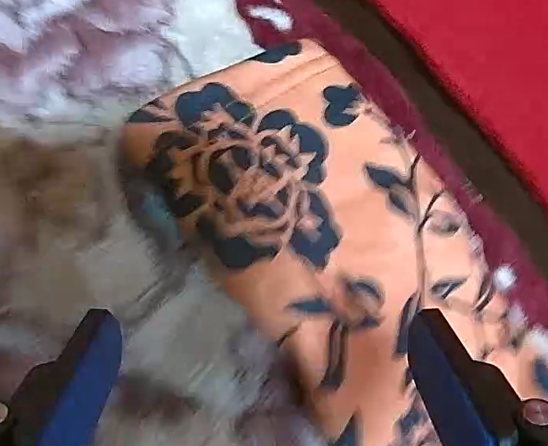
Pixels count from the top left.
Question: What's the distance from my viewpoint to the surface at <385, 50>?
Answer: 25.7 centimetres

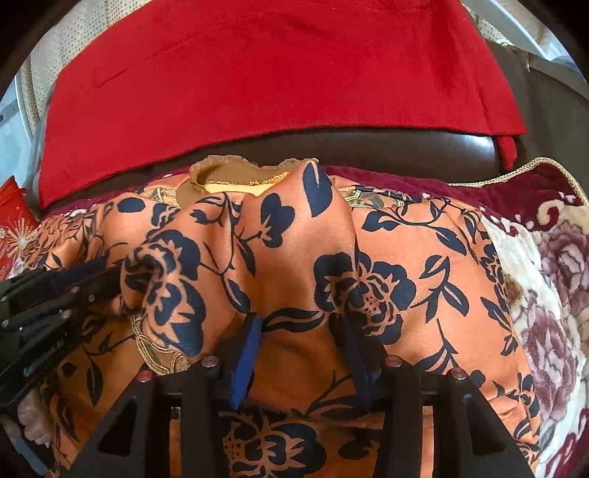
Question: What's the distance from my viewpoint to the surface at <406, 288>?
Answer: 13.0 centimetres

